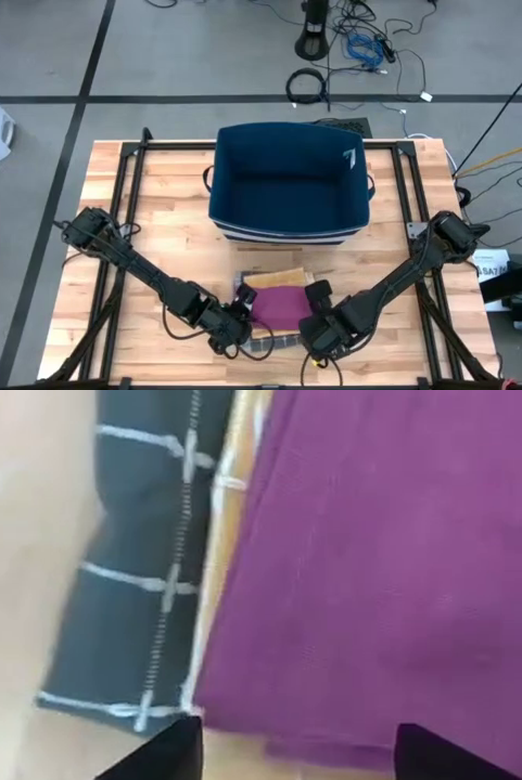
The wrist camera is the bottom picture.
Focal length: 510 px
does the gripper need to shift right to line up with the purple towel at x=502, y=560 Yes
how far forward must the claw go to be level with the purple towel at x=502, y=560 45 mm from the fingertips.
